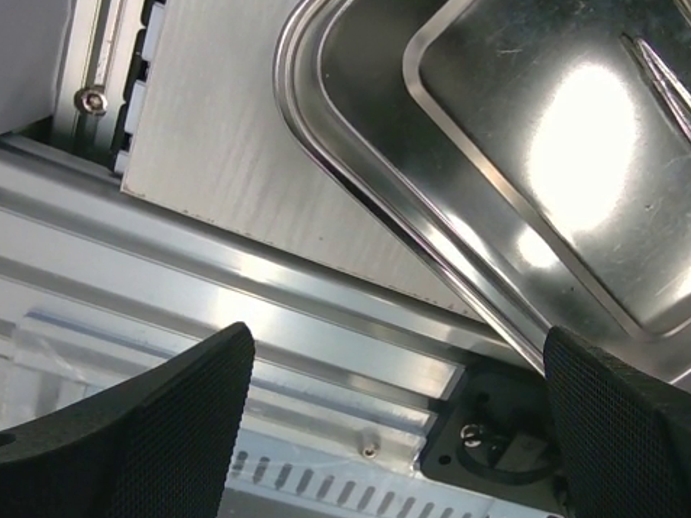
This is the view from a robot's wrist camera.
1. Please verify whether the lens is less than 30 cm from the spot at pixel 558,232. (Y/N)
Y
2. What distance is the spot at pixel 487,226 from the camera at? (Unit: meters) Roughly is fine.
Depth: 0.22 m.
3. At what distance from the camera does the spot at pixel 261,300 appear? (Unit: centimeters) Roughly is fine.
The camera is 24 cm from the spot at pixel 261,300.
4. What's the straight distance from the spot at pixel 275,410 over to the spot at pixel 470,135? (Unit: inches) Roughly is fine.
It comes to 6 in.
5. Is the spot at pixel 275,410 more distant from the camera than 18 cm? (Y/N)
Y
